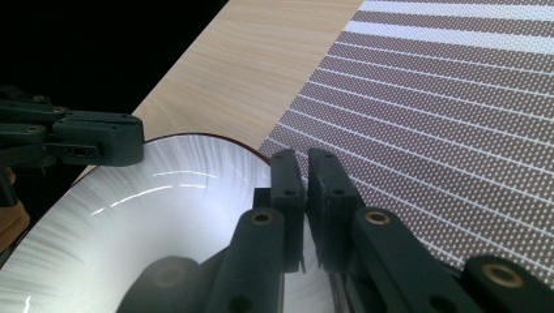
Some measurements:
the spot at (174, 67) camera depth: 29.8 cm.
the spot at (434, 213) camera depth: 12.8 cm.
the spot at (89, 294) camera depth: 16.6 cm.
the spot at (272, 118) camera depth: 20.1 cm.
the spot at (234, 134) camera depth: 20.9 cm.
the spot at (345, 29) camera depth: 21.3 cm.
